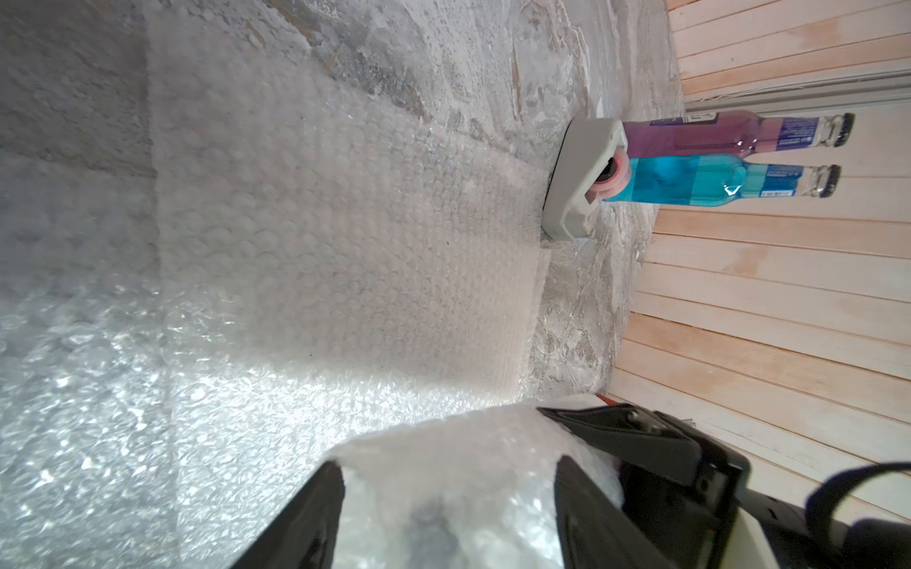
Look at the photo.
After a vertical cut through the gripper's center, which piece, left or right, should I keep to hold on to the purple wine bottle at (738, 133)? right
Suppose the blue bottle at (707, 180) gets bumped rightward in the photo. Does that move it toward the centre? no
